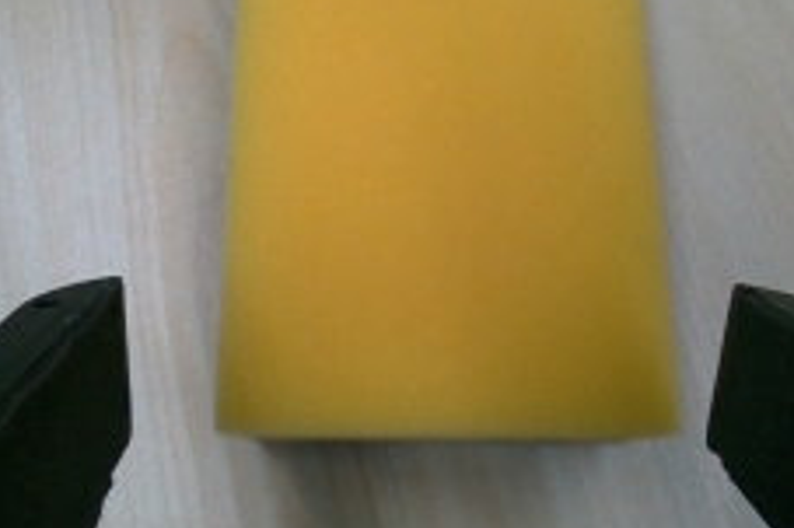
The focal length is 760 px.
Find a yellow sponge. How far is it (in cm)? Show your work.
Pixel: (445, 141)
Edge pixels: (232, 141), (655, 141)
Size in pixels = 655 - 232 = 423 px
Real size ≈ 6.8 cm
Depth = focal length · real size / size in pixels = 760 · 6.8 / 423 = 12.2 cm
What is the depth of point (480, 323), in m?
0.12
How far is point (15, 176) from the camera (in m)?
0.16
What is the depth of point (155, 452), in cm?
14.5
